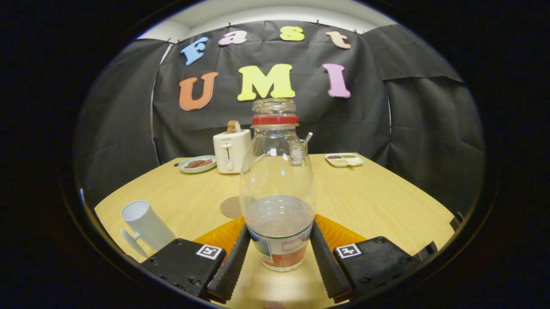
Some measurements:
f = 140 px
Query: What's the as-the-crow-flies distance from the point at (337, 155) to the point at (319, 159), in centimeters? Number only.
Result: 9.8
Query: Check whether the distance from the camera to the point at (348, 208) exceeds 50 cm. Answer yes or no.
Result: no
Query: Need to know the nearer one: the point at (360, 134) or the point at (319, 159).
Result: point at (319, 159)
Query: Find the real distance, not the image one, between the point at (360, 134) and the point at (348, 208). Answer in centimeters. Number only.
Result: 68.6
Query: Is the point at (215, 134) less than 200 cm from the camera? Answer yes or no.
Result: yes
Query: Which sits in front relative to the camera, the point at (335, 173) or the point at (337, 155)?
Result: point at (335, 173)
